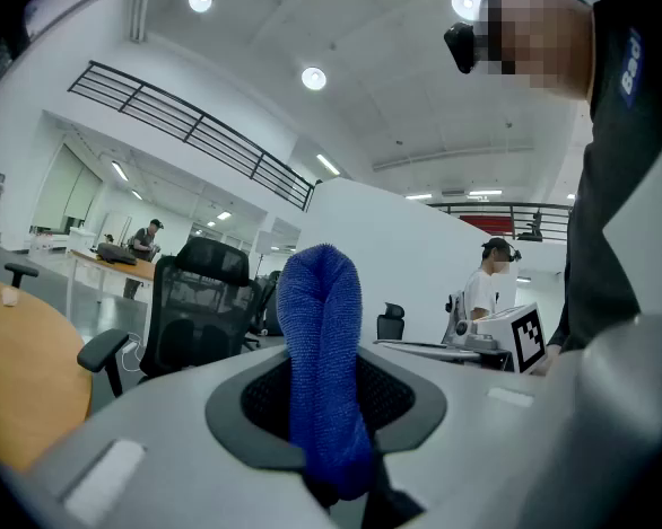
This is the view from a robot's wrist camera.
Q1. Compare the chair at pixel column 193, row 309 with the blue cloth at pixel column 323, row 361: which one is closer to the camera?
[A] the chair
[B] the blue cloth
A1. [B]

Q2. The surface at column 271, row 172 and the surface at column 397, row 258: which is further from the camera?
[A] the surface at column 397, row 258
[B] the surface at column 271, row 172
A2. [B]

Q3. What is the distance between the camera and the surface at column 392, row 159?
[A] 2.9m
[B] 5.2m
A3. [B]

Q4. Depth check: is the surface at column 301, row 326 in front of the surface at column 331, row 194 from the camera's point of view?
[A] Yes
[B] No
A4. [A]

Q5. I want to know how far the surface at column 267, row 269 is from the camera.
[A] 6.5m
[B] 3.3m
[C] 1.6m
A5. [A]

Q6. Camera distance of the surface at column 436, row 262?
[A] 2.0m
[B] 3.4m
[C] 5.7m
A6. [A]

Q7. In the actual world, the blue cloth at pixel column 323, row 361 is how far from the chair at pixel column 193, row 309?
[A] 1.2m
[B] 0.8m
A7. [B]

